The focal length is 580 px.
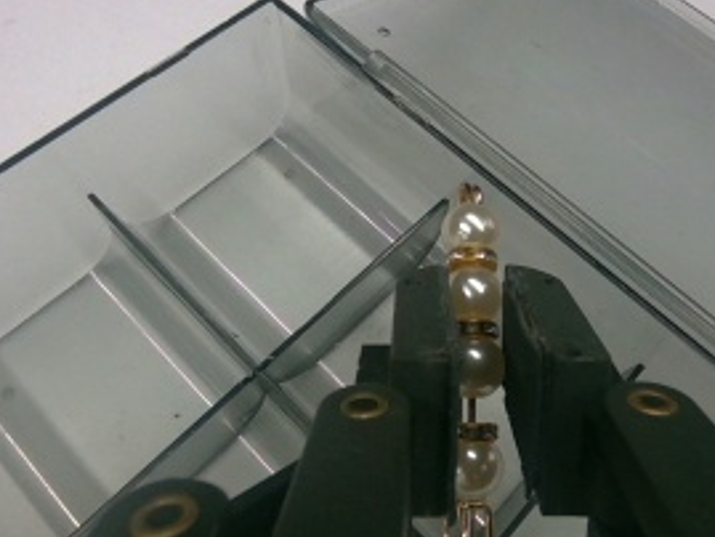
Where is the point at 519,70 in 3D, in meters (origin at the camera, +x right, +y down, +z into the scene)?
(0.053, -0.065, 0.185)

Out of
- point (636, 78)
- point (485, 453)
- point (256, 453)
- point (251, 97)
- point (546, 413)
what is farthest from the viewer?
point (636, 78)

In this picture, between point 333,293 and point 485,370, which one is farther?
point 333,293

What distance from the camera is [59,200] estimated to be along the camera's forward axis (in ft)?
0.466

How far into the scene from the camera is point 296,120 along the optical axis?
177 mm

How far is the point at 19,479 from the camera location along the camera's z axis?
0.464 ft

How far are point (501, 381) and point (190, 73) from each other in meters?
0.100

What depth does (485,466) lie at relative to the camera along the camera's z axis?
0.093m

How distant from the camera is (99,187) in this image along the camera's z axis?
14.6cm

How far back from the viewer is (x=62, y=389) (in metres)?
0.149

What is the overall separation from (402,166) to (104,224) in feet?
0.264

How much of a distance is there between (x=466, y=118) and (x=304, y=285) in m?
0.072

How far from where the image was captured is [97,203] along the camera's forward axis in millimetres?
148

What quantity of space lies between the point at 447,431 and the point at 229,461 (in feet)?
0.261

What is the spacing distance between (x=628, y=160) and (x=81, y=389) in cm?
16.4

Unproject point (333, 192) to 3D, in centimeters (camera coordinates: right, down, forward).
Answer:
(-0.6, -2.2, 16.9)

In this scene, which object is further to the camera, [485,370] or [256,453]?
[256,453]

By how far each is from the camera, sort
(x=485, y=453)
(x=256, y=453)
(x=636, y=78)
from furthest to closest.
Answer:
(x=636, y=78) > (x=256, y=453) > (x=485, y=453)

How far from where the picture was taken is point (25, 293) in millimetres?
158

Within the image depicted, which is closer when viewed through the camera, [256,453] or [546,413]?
[546,413]

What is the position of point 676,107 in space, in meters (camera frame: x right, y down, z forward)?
(0.104, -0.053, 0.178)

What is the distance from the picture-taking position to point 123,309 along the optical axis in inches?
6.14

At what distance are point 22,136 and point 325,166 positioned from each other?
89 mm
